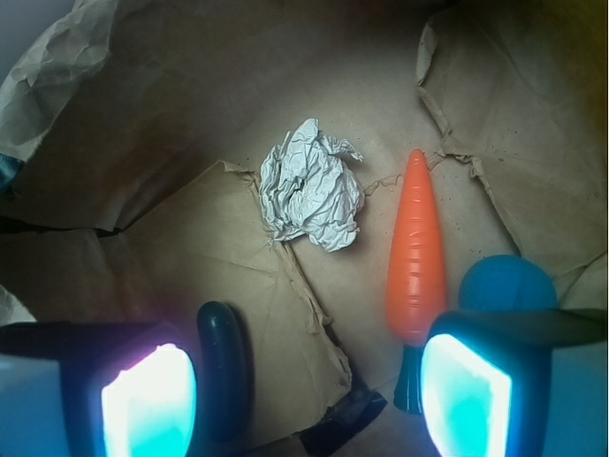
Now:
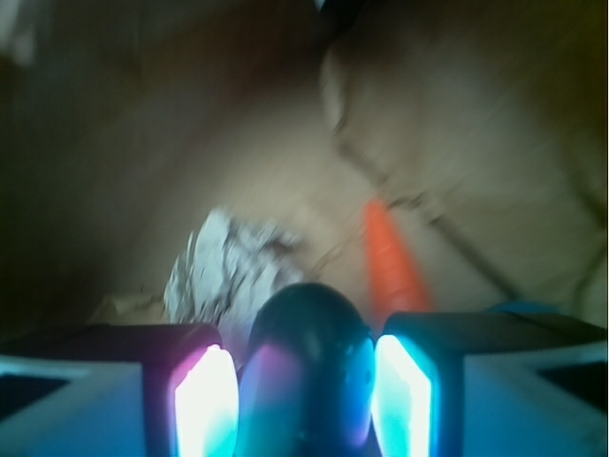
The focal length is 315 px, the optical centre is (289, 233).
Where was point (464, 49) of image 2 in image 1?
[547, 48]
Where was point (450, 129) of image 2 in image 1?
[515, 110]
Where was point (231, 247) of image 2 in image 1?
[314, 147]
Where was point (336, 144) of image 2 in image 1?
[418, 95]
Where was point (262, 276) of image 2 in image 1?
[331, 172]
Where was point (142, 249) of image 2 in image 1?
[245, 137]
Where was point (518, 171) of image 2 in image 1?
[559, 161]
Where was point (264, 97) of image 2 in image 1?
[372, 42]
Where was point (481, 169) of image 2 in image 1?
[529, 150]
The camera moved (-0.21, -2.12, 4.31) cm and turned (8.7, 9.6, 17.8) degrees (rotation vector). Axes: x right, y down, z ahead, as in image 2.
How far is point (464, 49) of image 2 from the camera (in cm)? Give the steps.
Same point in image 1: (547, 48)
Lens distortion: too large to triangulate
Depth by eye ≈ 11.9 cm
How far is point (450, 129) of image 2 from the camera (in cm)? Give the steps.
Same point in image 1: (515, 110)
Lens distortion: too large to triangulate
Depth by eye ≈ 12.9 cm
